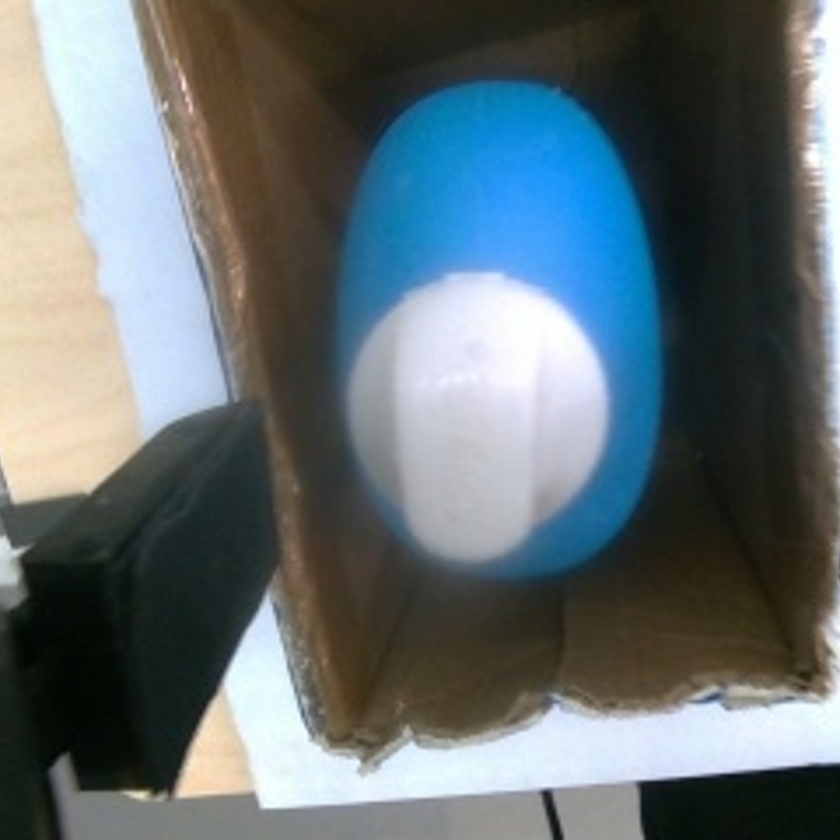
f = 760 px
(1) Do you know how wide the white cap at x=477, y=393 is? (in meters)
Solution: Best guess: 0.032 meters.
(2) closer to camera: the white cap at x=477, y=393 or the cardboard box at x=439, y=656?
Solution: The white cap is closer.
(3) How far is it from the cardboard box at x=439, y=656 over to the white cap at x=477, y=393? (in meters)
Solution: Roughly 0.096 meters in a straight line.
